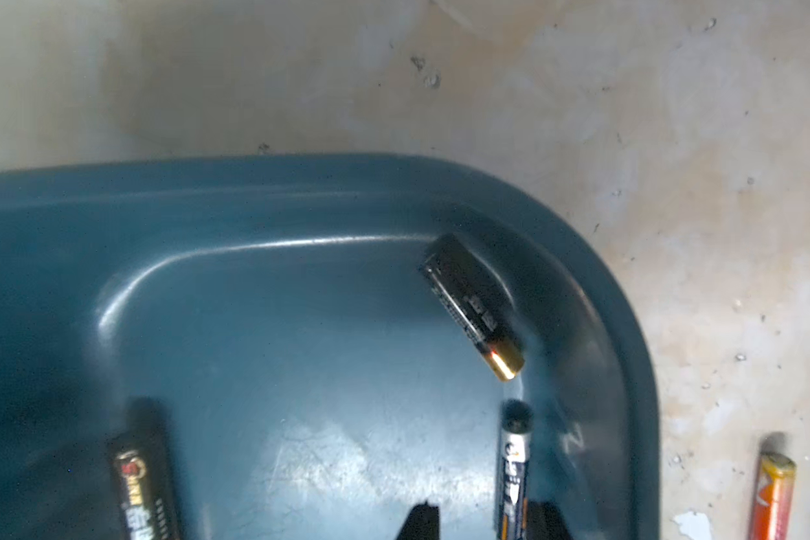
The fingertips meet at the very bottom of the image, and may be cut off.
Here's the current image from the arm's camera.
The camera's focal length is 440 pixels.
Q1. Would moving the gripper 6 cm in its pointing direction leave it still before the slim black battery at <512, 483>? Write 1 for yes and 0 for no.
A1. 0

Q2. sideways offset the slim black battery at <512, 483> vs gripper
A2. Approximately 1.6 cm right.

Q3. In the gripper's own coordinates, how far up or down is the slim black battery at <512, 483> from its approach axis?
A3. The gripper should go 3.5 cm down.

